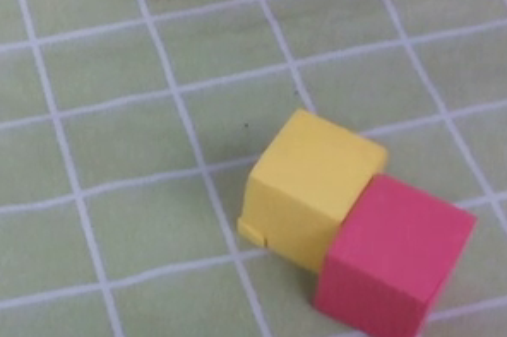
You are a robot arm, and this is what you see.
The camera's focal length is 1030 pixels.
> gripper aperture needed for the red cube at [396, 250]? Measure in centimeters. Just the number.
3.6
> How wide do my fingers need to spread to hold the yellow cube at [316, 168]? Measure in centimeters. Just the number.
3.4
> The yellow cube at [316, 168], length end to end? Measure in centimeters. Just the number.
4.9
